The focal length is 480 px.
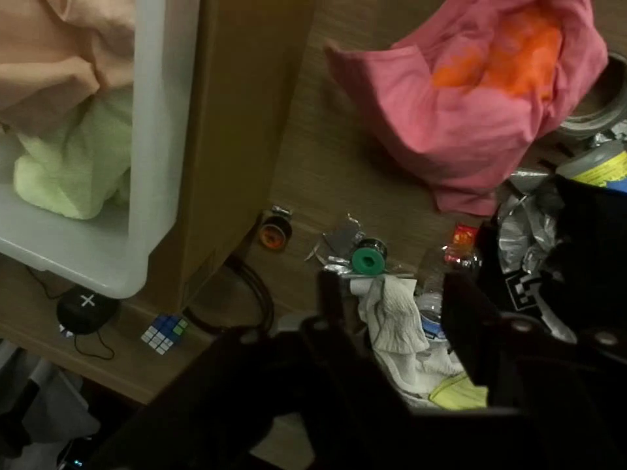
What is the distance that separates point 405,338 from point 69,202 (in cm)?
49.5

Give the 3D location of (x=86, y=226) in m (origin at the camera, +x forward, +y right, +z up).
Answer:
(0.443, -0.211, 0.008)

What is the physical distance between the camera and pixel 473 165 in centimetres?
59.1

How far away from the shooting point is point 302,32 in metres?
0.577

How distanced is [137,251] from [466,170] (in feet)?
1.353

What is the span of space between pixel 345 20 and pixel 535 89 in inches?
9.36

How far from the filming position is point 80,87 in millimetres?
332

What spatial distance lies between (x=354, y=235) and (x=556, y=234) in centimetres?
27.7

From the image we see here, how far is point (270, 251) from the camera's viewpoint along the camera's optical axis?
2.706 feet

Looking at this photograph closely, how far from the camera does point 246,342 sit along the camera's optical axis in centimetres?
11.5

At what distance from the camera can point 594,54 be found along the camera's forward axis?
48.6cm

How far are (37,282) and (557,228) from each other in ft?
3.532

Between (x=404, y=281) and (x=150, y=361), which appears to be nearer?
(x=404, y=281)

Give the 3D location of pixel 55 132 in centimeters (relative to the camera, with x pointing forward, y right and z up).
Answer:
(38.0, -20.6, 8.2)

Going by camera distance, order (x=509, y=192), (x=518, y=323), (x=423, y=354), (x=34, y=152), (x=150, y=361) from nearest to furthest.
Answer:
(x=518, y=323)
(x=34, y=152)
(x=509, y=192)
(x=423, y=354)
(x=150, y=361)

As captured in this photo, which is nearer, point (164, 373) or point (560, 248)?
point (560, 248)

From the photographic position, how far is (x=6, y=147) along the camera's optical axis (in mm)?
484

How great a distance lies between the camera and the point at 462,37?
55.7cm

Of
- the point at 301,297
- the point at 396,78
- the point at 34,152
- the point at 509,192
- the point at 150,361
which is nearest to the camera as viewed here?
the point at 34,152

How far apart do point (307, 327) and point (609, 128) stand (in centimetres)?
55.1

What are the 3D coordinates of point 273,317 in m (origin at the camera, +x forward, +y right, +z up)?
(0.904, -0.076, -0.157)

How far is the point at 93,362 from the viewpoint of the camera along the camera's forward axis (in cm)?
119.0

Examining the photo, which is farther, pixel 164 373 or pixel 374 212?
pixel 164 373
